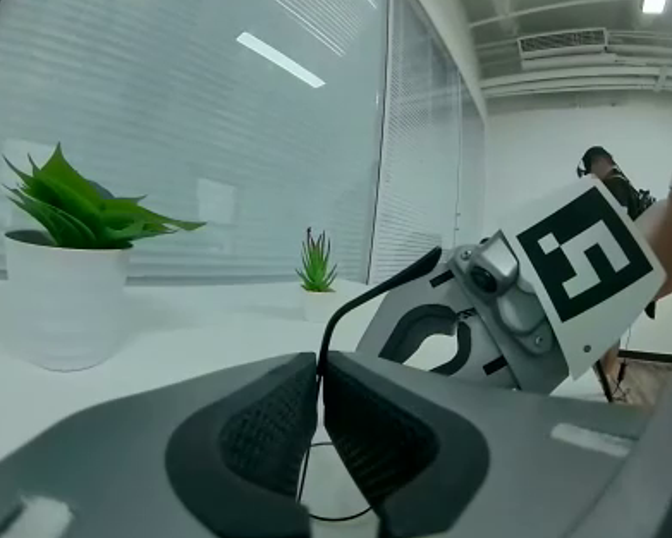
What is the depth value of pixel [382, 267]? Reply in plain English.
Pixel [382, 267] sits about 40.0 inches away.

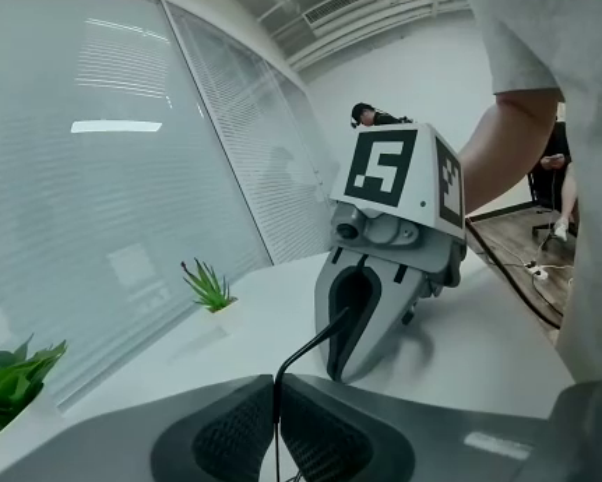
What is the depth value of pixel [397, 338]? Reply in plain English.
Pixel [397, 338] sits about 7.3 inches away.

